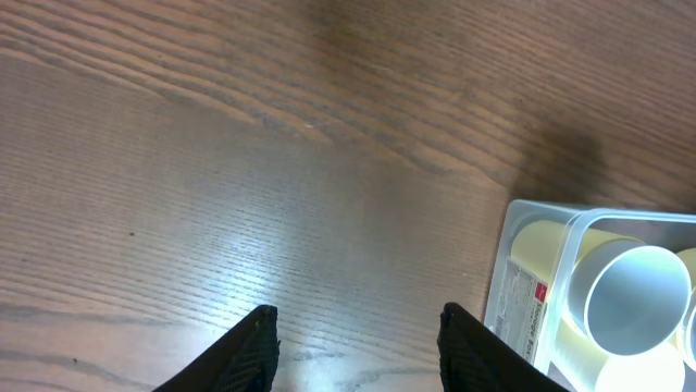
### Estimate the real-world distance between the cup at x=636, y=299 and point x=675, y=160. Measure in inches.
7.2 in

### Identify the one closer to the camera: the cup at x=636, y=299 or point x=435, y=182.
the cup at x=636, y=299

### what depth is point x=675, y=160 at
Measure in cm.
33.4 cm

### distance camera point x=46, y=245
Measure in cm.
27.6 cm

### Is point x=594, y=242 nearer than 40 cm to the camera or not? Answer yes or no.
yes

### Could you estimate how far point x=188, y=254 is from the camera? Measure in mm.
291 mm

